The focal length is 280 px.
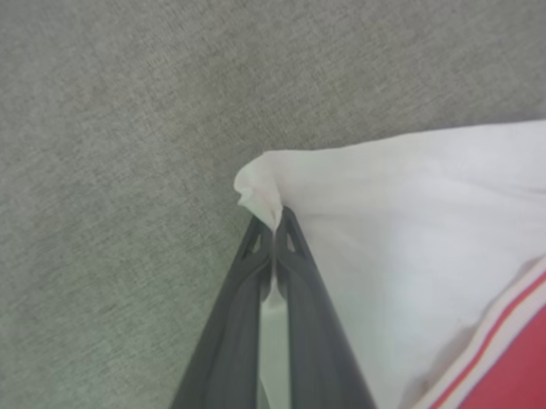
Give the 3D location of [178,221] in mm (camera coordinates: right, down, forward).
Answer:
(-35, 6, 105)

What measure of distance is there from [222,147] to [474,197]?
0.097 metres

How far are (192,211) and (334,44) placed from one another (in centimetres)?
8.1

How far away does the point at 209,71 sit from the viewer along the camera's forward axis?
10.0cm

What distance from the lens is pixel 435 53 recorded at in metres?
0.097

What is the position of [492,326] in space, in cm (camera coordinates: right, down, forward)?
(8.5, 4.8, 10.2)

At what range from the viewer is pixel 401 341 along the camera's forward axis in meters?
0.104

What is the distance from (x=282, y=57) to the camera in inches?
3.87

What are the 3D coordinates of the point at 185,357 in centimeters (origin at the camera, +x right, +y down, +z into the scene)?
(-3.4, 6.0, 11.1)

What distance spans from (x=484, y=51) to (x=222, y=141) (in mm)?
104

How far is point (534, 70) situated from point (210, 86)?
0.125 metres

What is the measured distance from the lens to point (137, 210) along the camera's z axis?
0.105m

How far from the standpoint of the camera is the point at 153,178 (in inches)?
4.08

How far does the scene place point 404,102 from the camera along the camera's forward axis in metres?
0.099

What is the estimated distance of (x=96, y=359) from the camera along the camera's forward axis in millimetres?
112

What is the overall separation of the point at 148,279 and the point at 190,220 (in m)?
0.029

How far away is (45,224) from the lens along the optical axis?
0.107 m
